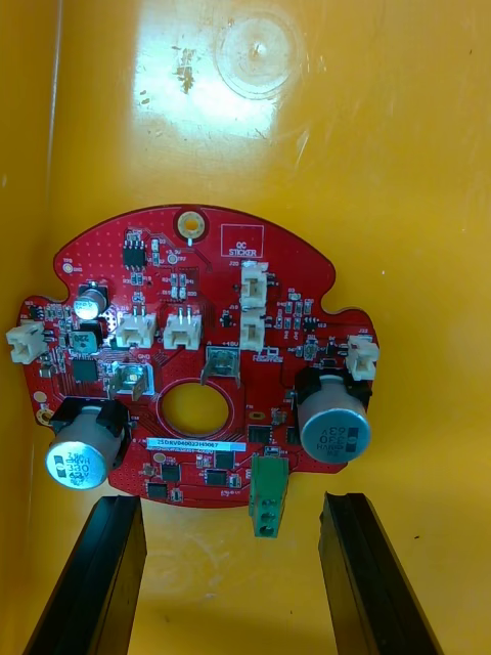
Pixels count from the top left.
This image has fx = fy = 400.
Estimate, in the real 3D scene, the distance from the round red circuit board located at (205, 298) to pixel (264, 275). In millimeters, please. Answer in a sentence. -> In the real scene, the round red circuit board located at (205, 298) and pixel (264, 275) are separated by 17 mm, point to point.
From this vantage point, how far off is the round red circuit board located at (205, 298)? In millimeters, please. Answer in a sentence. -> The camera sees the round red circuit board located at (205, 298) at a depth of 95 mm.
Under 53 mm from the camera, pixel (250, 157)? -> nope
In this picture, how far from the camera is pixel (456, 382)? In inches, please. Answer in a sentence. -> The estimated depth of pixel (456, 382) from the camera is 4.4 in.
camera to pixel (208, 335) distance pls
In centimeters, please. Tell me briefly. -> In camera coordinates, pixel (208, 335) has a depth of 9.9 cm.
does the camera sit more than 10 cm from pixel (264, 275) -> nope
